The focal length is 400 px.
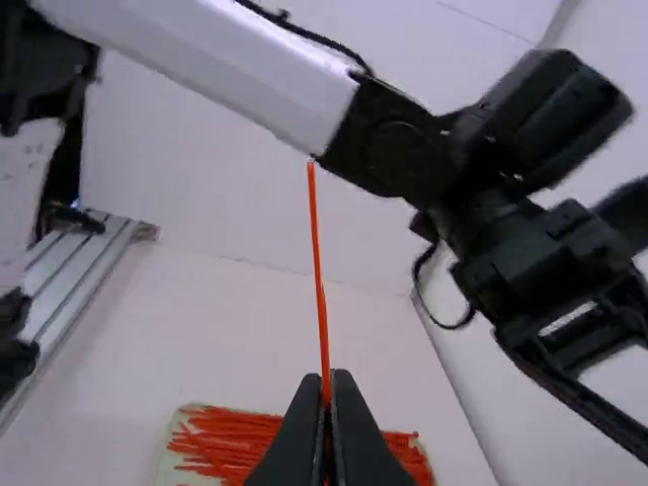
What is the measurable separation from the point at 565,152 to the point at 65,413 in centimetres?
57.6

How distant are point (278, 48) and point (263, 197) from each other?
629 millimetres

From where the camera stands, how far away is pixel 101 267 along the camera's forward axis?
26.35 inches

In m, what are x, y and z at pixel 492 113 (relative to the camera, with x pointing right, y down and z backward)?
(0.096, -0.077, -0.228)

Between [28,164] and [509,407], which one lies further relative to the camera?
[509,407]

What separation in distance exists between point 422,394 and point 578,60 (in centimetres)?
62.5

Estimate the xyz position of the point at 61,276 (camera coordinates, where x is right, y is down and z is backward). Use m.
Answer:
(-0.413, 0.046, -0.616)

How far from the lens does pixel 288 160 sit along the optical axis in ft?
2.634

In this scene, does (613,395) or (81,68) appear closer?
(81,68)

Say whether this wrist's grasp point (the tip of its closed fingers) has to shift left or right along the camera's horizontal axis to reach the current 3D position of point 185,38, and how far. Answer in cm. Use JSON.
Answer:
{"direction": "left", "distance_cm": 7.6}

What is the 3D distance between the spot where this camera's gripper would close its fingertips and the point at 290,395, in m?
0.557

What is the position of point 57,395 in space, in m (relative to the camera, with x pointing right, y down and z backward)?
(-0.335, 0.185, -0.492)

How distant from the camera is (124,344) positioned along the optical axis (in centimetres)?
59.2

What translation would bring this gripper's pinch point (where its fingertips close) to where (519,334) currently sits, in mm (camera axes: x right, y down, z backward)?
(89, 5, -87)

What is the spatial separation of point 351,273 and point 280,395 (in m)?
0.399

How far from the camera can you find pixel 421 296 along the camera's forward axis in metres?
0.986

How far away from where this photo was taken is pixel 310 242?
0.893 m

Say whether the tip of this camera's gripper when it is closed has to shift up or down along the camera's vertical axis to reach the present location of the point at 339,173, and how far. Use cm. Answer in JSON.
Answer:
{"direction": "up", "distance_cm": 7.9}

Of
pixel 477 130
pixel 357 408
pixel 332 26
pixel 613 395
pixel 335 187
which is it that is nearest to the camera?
pixel 357 408

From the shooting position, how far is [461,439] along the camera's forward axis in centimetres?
65.2

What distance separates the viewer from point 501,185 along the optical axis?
24.0 centimetres

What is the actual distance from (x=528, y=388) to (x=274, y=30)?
63.6 cm

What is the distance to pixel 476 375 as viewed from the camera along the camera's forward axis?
74.0 centimetres

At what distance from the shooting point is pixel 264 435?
53.3 cm

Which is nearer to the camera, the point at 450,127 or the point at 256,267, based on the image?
the point at 450,127

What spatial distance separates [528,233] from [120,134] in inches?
30.26

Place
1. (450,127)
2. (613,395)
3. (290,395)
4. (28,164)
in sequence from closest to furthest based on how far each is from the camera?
(450,127) < (28,164) < (613,395) < (290,395)
